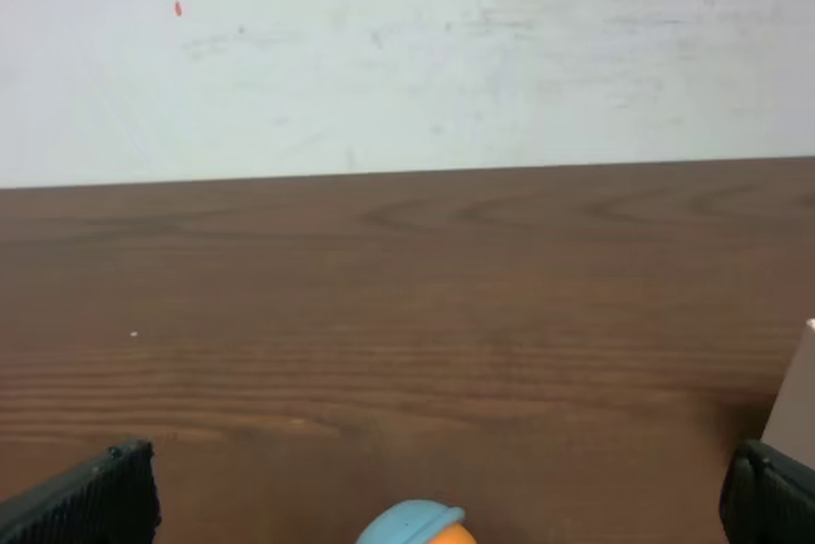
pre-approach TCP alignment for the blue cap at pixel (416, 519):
Left by 0 centimetres, down by 11 centimetres.
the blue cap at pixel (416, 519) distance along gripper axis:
8 centimetres.
